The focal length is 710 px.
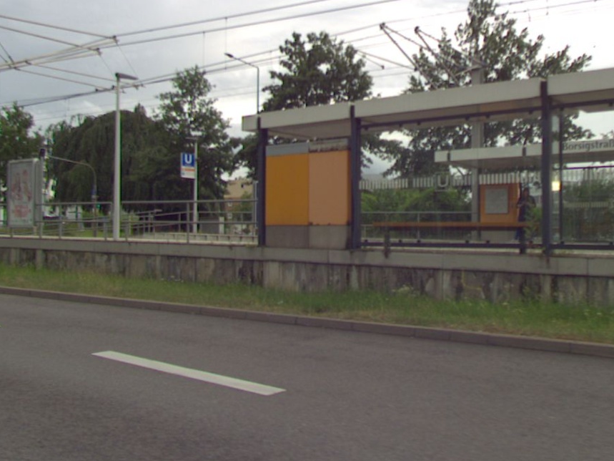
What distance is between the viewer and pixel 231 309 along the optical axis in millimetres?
11471

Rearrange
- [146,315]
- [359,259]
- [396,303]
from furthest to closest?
1. [359,259]
2. [146,315]
3. [396,303]

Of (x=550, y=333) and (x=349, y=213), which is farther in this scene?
(x=349, y=213)

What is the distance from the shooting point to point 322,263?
13363mm

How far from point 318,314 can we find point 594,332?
3980 mm

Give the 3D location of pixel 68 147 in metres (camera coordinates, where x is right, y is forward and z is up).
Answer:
(-19.00, 57.85, 6.50)

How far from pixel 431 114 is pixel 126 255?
823cm

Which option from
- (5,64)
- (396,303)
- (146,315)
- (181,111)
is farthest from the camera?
(181,111)

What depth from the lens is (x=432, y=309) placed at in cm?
1026

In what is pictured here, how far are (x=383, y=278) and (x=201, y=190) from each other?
43535 millimetres

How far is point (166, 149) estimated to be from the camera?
57.7 m

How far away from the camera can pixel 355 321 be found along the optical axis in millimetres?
9873

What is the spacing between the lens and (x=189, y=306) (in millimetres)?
11956

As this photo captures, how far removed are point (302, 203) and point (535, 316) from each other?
17.9 ft

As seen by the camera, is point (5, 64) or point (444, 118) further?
point (5, 64)

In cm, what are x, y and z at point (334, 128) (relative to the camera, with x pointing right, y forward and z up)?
(57, 1422, 199)

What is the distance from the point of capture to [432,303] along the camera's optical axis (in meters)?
11.1

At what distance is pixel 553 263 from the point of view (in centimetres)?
1059

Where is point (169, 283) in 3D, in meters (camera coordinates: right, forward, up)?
(-2.93, 15.47, -1.09)

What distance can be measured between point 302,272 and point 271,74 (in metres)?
31.4

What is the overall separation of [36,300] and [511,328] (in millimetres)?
9497

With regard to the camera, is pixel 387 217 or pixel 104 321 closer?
pixel 104 321

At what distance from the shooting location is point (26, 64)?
21143mm
